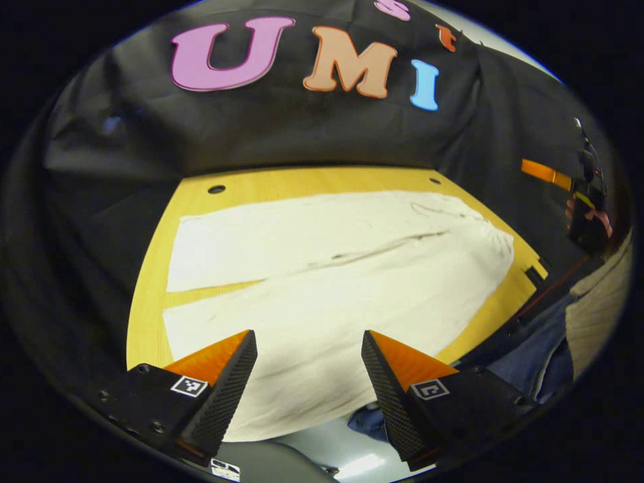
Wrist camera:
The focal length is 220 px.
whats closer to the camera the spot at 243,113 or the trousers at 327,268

the trousers at 327,268

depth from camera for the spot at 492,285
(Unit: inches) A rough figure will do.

12 in

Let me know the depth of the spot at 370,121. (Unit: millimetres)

540 mm

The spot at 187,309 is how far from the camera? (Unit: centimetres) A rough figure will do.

24 cm

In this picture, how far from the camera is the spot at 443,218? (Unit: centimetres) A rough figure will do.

47 cm

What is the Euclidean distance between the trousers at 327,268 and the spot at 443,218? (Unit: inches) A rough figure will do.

14 in

